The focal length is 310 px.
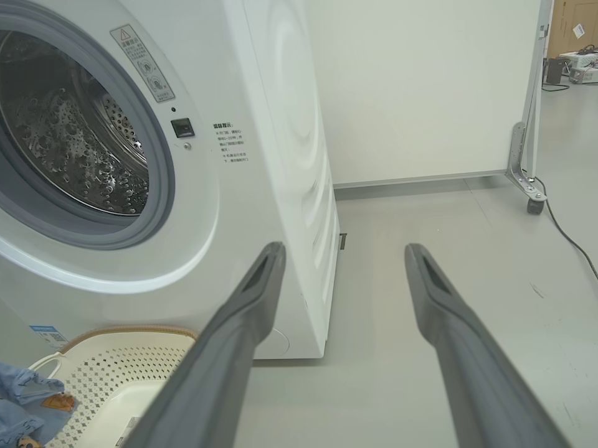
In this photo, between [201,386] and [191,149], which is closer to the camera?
[201,386]

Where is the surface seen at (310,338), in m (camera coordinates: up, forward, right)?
(-0.206, 0.536, 0.019)

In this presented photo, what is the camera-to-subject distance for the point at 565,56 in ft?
7.959

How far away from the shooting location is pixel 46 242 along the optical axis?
0.521m

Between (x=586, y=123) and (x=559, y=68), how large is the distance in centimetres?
150.3

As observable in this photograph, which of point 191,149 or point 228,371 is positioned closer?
point 228,371

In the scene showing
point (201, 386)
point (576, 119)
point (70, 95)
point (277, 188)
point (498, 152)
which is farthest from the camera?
point (576, 119)

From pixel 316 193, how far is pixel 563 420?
550 mm

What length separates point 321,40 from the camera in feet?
2.832

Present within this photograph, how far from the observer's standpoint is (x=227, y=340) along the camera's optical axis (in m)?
0.072

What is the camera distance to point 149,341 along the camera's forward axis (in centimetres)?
57.4

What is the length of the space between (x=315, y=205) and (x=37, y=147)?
1.655 ft

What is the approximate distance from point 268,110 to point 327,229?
1.273 ft

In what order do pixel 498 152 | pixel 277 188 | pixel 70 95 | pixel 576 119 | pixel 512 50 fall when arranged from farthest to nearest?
pixel 576 119
pixel 498 152
pixel 512 50
pixel 70 95
pixel 277 188

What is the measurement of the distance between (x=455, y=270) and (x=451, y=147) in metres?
0.442

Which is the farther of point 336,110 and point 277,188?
point 336,110

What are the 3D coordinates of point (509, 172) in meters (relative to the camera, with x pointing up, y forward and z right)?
(0.176, 0.959, 0.695)

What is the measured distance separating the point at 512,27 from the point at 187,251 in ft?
3.171

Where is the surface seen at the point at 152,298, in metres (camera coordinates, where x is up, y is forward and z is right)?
(-0.125, 0.523, -0.243)

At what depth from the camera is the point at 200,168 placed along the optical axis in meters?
0.405

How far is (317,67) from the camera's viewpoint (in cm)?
90.0

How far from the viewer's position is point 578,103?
5.521 feet

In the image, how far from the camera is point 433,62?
33.28 inches
